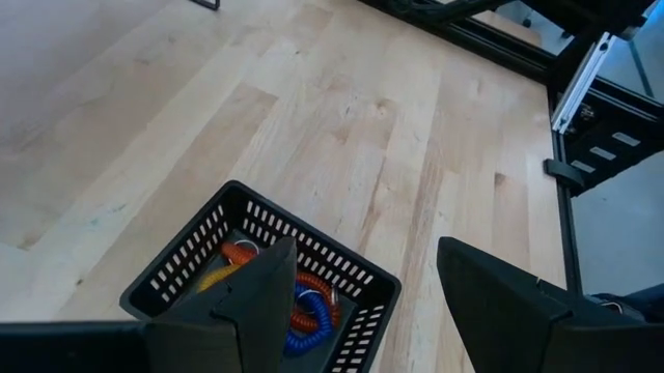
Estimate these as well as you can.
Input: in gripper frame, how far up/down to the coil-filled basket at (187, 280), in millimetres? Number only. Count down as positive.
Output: 98
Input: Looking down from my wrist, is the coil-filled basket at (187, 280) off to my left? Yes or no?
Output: Yes.
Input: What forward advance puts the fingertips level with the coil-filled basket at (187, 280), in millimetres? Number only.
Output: 121
